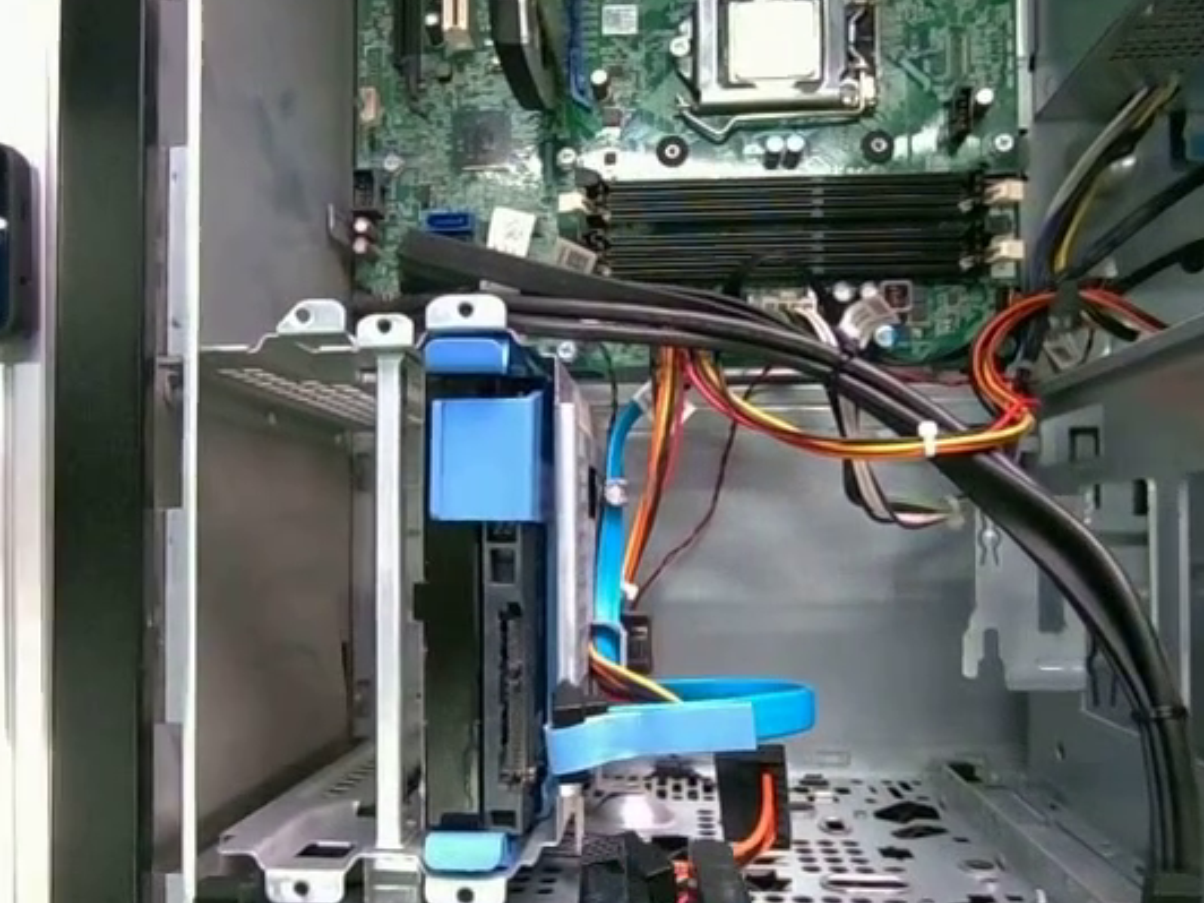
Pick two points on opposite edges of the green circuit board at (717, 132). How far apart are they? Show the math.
Real size ≈ 24.3 cm
Opposite edges: (360, 132), (1017, 132)
Apparent size = 1017 - 360 = 657 px
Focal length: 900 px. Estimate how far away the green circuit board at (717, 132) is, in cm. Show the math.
Distance = focal length × real size / apparent size = 900 × 24.3 / 657 = 33.3 cm
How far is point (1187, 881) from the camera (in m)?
0.167
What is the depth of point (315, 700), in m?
0.301
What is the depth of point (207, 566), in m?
0.235
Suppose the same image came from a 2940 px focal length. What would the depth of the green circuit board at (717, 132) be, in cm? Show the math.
Distance = focal length × real size / apparent size = 2940 × 24.3 / 657 = 108.7 cm
